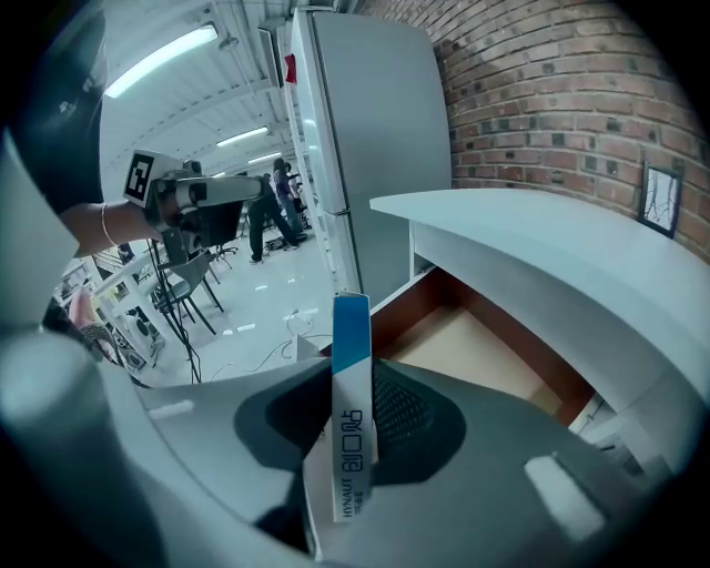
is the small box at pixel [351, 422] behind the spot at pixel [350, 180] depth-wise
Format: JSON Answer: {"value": false}
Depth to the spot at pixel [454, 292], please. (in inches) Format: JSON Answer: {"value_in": 11.4}
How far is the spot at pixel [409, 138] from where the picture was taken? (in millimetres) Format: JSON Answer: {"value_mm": 503}
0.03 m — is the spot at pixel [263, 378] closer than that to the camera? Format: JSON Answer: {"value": false}
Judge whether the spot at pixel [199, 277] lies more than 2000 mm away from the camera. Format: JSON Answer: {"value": false}
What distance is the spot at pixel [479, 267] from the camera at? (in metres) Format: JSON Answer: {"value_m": 0.135}
